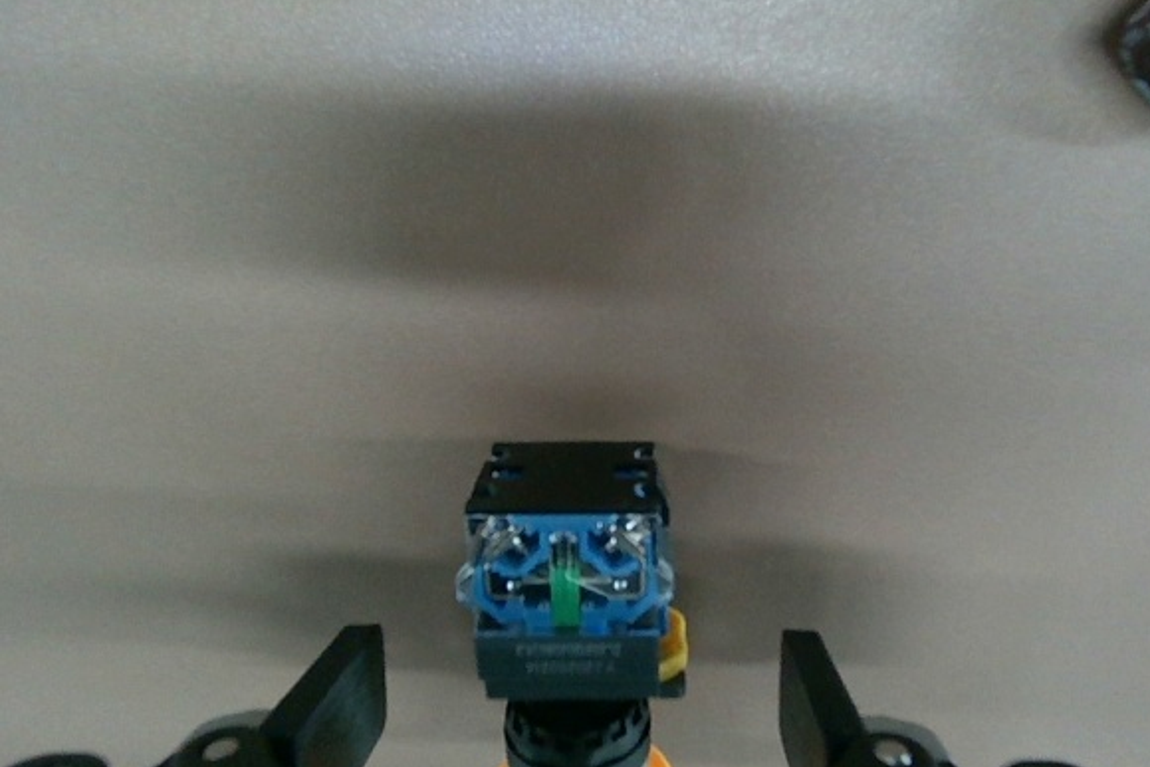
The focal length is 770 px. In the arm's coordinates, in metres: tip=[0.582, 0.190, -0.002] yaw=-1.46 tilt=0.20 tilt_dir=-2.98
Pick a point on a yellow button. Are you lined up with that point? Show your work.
Yellow button: pixel (575, 629)
Where the gripper would land: (589, 654)
Error right in the picture ≈ -0.001 m
Error up in the picture ≈ 0.025 m
Picture right, in the arm's axes = (cos(yaw), sin(yaw)) = (cos(-1.46), sin(-1.46)) = (0.111, -0.994)
Picture up, in the arm's axes = (-sin(yaw), cos(yaw)) = (0.994, 0.111)
Move = error right · picture right + error up · picture up = -0.001 · (0.111, -0.994) + 0.025 · (0.994, 0.111) = (0.025, 0.004) m
Goal = tip + move = (0.582, 0.190) + (0.025, 0.004) = (0.607, 0.194) m
Distance to move = √(0.025² + 0.004²) = 0.025 m
Lined up (within 0.02 m)? 0.025 ≥ 0.02, so no
